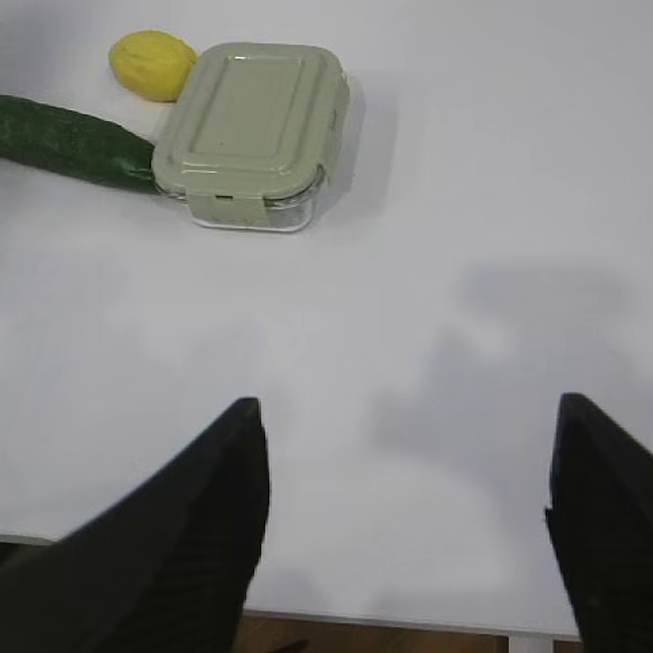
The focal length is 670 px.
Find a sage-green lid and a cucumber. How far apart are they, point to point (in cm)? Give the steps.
Sage-green lid: at (253, 128), depth ~ 41.1 cm
Cucumber: at (53, 139), depth ~ 44.1 cm
Offset across the image ~ 13.8 cm
Depth offset = 44.1 - 41.1 = 3.0 cm
Total distance = sqrt(offset across the image**2 + depth offset**2) = sqrt(13.8**2 + 3.0**2) = 14.1 cm
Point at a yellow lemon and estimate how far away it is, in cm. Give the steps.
Position in the image: (151, 61)
Opposite edges: (135, 91), (164, 33)
Apparent size = sqrt((164 - 135)**2 + (91 - 33)**2) = 65 px
Actual size ~ 4.8 cm
Distance from the camera = focal length * actual size / apparent size = 670 * 4.8 / 65 = 49.5 cm
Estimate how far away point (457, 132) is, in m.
0.493
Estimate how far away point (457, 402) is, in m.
0.371
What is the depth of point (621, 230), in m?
0.438
